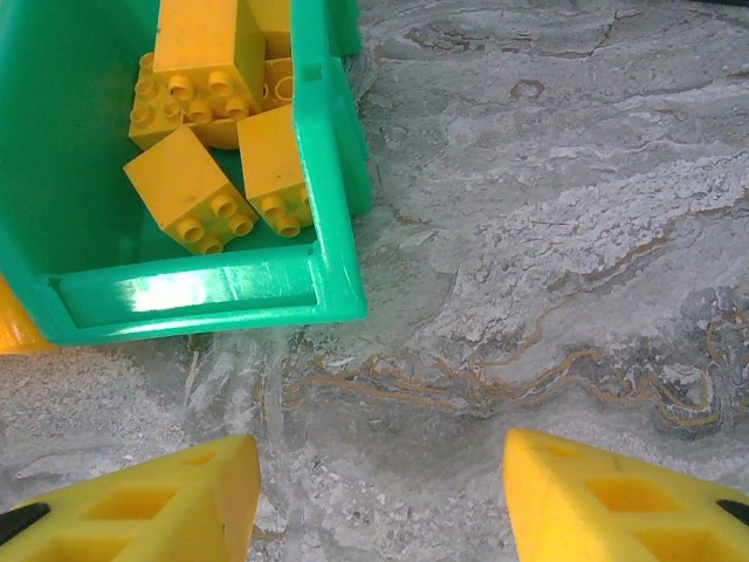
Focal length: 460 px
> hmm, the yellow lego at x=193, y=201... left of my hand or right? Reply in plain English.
The yellow lego at x=193, y=201 lies to the gripper's left.
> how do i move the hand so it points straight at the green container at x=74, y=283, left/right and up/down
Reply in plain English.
The in-plane displacement between the gripper axis and the green container at x=74, y=283 amounts to 10 cm left and 0 cm up.
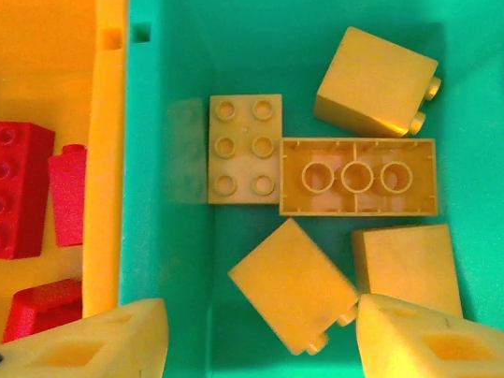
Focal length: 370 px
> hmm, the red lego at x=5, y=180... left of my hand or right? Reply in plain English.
The red lego at x=5, y=180 lies to the gripper's left.
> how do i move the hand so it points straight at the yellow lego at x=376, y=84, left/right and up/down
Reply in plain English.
The in-plane displacement between the gripper axis and the yellow lego at x=376, y=84 amounts to 5 cm right and 4 cm up.
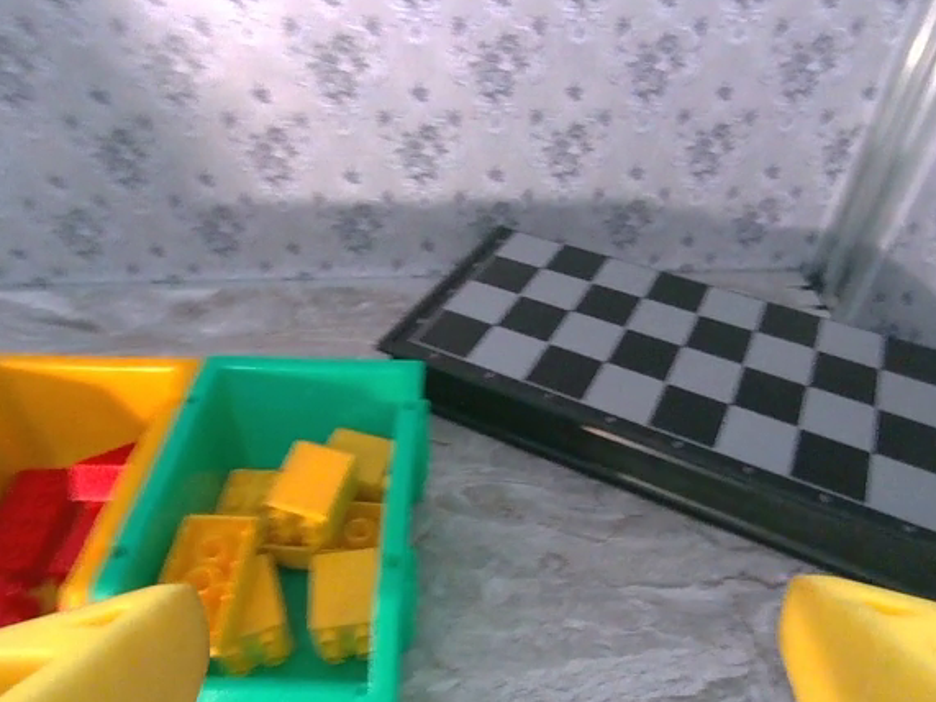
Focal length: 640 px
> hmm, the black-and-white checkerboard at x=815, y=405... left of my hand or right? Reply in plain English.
The black-and-white checkerboard at x=815, y=405 lies to the gripper's right.
